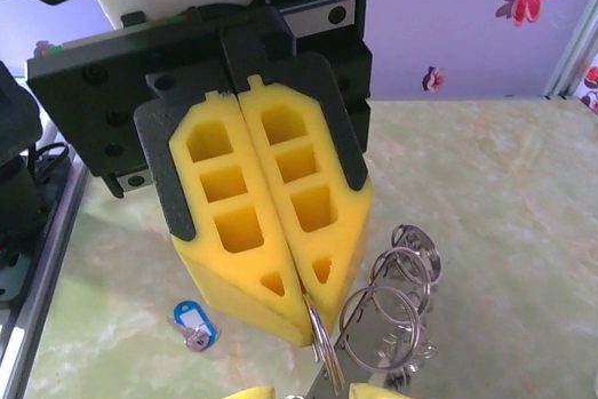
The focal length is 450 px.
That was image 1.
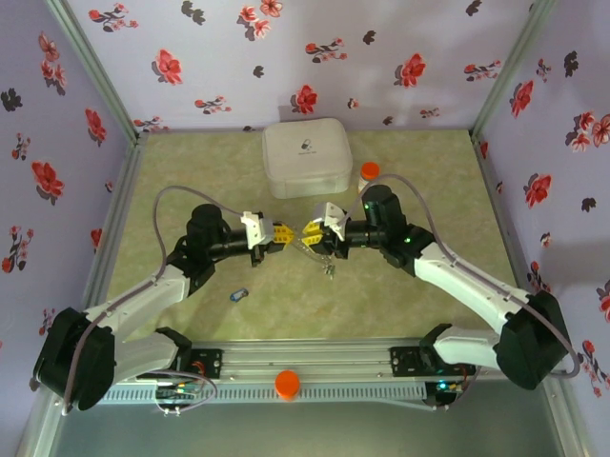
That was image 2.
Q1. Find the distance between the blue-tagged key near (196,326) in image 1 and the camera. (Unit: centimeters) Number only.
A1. 36.0

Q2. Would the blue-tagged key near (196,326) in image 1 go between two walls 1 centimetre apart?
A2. No.

